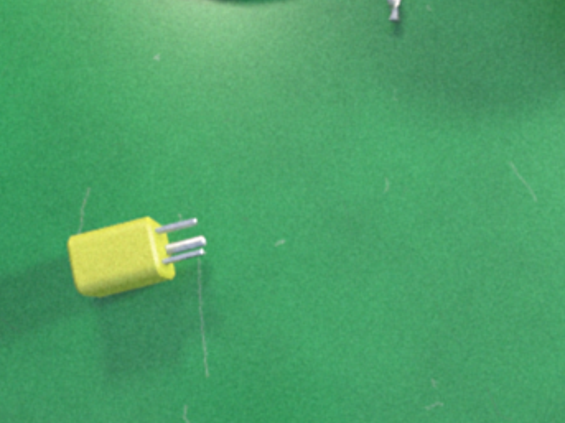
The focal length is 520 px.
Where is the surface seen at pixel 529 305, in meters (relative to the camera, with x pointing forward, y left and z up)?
(0.216, -0.101, -0.039)

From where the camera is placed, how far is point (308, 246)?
222 millimetres

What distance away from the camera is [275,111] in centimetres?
23.4

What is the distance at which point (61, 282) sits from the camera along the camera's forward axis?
0.220 m

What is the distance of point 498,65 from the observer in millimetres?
237

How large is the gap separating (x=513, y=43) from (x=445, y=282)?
111 mm

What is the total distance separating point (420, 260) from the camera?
220mm

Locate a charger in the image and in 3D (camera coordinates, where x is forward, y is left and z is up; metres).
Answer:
(127, 255), at (0.193, 0.059, -0.017)

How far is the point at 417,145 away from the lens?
230mm

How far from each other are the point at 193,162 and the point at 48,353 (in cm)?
10.4

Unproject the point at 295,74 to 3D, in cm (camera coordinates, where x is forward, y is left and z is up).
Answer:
(23.7, -0.5, 6.1)

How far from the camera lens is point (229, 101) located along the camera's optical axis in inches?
9.26

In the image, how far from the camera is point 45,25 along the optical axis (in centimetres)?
24.4
